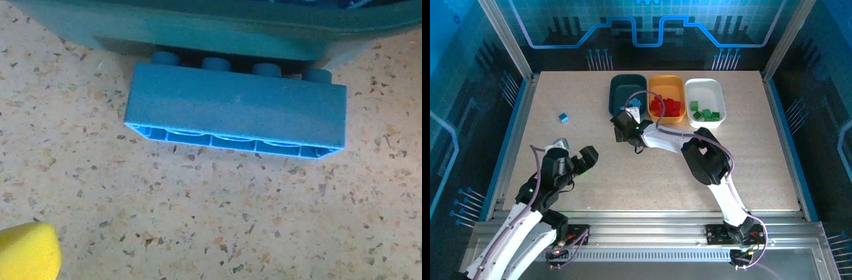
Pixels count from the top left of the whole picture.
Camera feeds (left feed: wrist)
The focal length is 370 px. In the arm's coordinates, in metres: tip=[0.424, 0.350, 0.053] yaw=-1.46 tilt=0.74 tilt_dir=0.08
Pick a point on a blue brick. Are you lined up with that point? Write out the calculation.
Blue brick: at (237, 111)
Spot straight below the gripper: (236, 233)
Offset right in the image ~ 0.000 m
Offset up in the image ~ 0.035 m
Image right, in the arm's axes = (cos(yaw), sin(yaw)) = (cos(-1.46), sin(-1.46)) = (0.111, -0.994)
Image up, in the arm's axes = (-sin(yaw), cos(yaw)) = (0.994, 0.111)
Move = offset right * image right + offset up * image up = 0.000 * (0.111, -0.994) + 0.035 * (0.994, 0.111) = (0.035, 0.004) m
Target = tip + move = (0.424, 0.350) + (0.035, 0.004) = (0.459, 0.354) m
Length of the move = sqrt(0.035**2 + 0.004**2) = 0.035 m
Lined up (within 0.02 m)? 0.035 >= 0.02, so no
